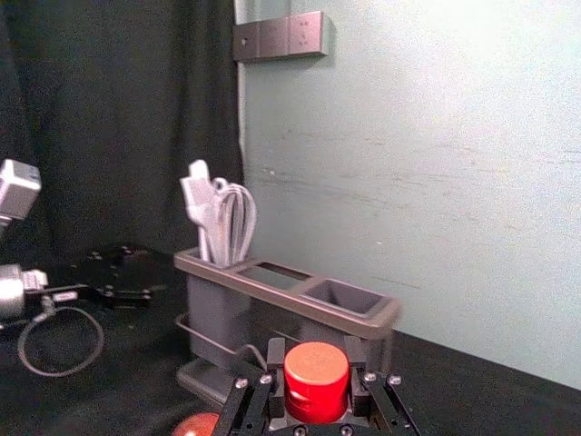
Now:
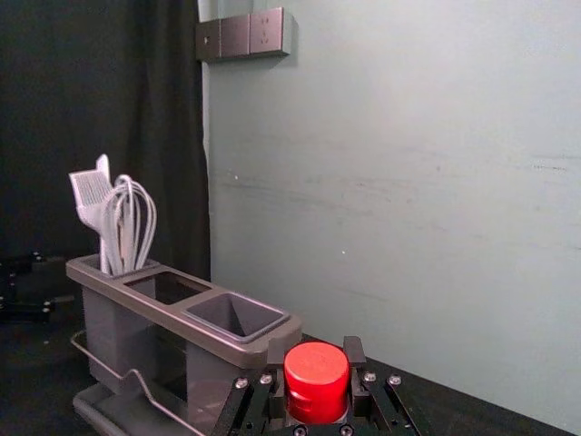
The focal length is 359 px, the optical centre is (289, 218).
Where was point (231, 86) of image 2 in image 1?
[268, 86]
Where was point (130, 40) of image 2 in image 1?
[174, 43]
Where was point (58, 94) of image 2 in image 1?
[110, 97]
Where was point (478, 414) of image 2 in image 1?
[527, 385]
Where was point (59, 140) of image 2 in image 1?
[111, 140]
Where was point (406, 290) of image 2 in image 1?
[440, 277]
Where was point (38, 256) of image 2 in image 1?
[128, 250]
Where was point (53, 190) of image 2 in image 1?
[105, 187]
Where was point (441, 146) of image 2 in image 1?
[476, 143]
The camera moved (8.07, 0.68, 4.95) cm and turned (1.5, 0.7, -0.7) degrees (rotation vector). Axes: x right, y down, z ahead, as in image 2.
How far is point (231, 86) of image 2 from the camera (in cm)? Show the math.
In image 1: (268, 86)
Lens distortion: small
Corrected for the turn = (268, 86) rotated by (-1.5, -0.7, 0.7) degrees = (265, 96)
Shift in x = 265 - 231 = 34 px
Pixels from centre = 265 - 289 = -24 px
Depth = (focal length * move right - pixels from centre * move ahead) / shift = (359 * 8.07 - (-24) * 4.95) / 34 = (2897.13 - (-118.8)) / 34 = 3015.93 / 34 = 88.7 cm
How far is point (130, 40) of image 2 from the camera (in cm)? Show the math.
In image 1: (174, 43)
Lens distortion: small
Corrected for the turn = (174, 43) rotated by (-1.5, -0.7, 0.7) degrees = (173, 52)
Shift in x = 173 - 130 = 43 px
Pixels from centre = 173 - 289 = -116 px
Depth = (focal length * move right - pixels from centre * move ahead) / shift = (359 * 8.07 - (-116) * 4.95) / 43 = (2897.13 - (-574.2)) / 43 = 3471.33 / 43 = 80.7 cm
